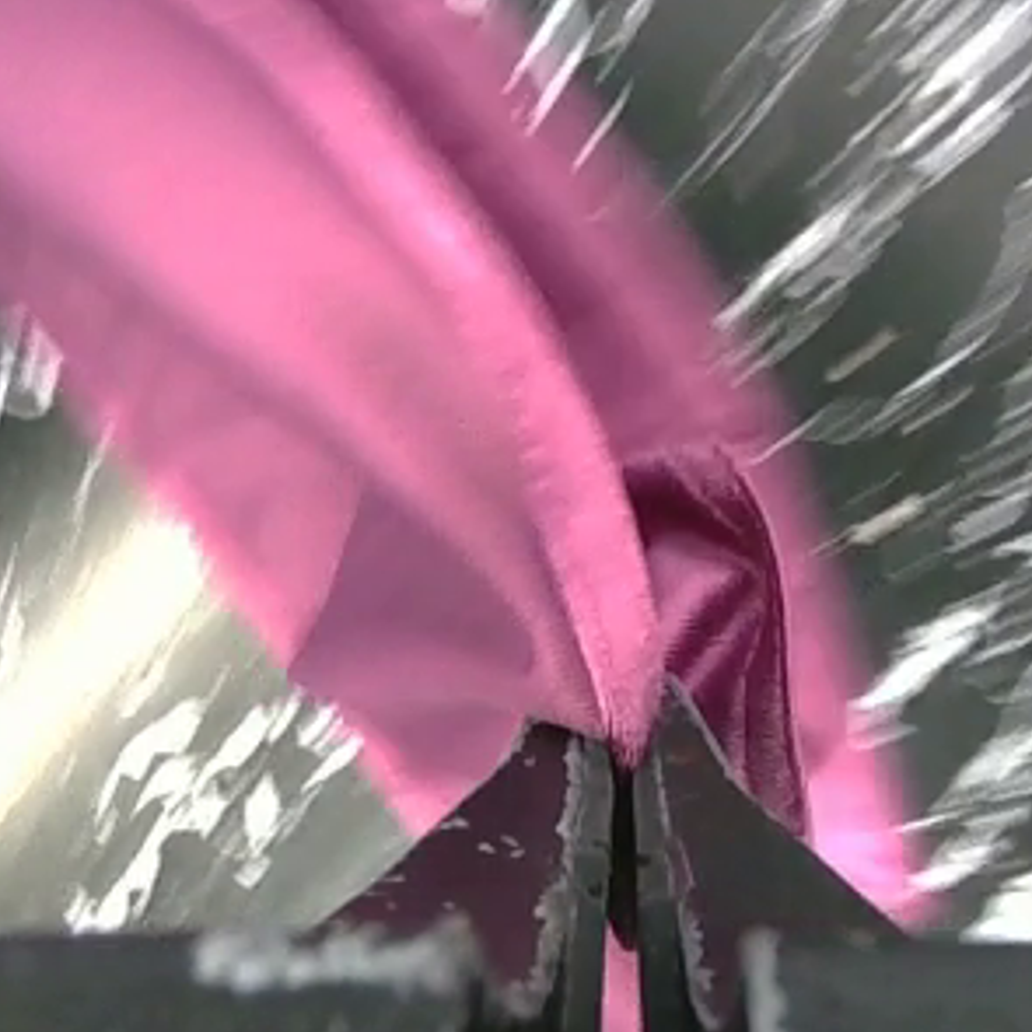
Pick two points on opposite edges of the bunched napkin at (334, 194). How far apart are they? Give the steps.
True size ≈ 17.2 cm
Edges: (84, 409), (517, 38)
Size in the image = sqrt((517 - 84)^2 + (409 - 38)^2) = 570 px
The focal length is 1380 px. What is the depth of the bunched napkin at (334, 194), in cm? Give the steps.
Distance from the camera = focal length * true size / size in the image = 1380 * 17.2 / 570 = 41.6 cm
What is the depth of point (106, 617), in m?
0.395
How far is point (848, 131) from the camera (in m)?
0.422
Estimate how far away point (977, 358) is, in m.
0.414
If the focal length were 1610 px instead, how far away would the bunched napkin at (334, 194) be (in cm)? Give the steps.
Distance from the camera = focal length * true size / size in the image = 1610 * 17.2 / 570 = 48.6 cm
